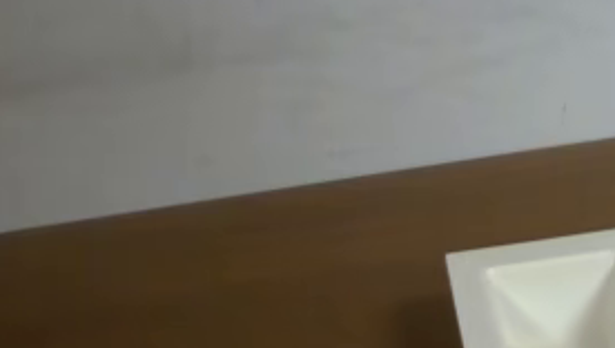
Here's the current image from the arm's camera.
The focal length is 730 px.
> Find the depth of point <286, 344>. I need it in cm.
Estimated at 43 centimetres.
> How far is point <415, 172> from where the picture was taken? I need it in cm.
Point <415, 172> sits about 61 centimetres away.
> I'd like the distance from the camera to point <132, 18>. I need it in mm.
Estimated at 597 millimetres.
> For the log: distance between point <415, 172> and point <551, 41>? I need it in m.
Approximately 0.15 metres.
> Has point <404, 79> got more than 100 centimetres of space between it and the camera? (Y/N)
N
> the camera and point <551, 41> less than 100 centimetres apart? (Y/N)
Y
